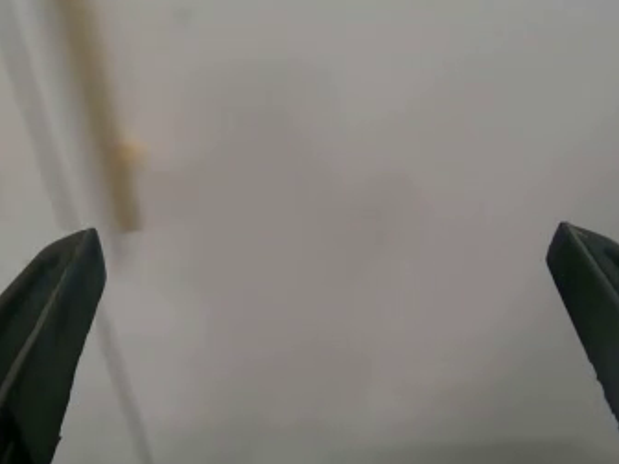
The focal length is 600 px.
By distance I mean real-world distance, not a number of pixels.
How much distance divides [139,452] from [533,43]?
0.366m

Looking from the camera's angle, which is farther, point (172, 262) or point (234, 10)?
point (172, 262)

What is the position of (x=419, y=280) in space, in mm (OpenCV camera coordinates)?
(57, 26, 318)

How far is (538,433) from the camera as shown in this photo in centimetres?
42.6

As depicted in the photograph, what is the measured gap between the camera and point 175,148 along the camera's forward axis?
0.845 feet

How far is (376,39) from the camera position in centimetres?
23.2

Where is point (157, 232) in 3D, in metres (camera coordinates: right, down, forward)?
(-0.074, 0.000, 0.288)

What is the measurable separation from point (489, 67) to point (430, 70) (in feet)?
0.076

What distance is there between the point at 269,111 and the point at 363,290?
0.116 m

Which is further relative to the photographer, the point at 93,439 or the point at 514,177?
the point at 93,439

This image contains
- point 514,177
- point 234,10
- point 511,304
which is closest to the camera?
point 234,10

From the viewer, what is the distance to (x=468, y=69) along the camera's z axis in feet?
0.794

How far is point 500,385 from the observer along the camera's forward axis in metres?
0.384

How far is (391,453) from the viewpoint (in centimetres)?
43.9

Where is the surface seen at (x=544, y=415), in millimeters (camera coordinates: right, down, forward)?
(162, 126, 412)

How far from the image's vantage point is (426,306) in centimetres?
33.2

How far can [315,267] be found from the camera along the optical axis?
0.309m

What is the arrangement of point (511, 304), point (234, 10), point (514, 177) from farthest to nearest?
1. point (511, 304)
2. point (514, 177)
3. point (234, 10)

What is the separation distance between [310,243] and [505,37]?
125mm

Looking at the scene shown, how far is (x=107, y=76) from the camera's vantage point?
0.235 m

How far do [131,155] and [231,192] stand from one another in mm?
46

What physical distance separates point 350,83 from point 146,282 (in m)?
0.148
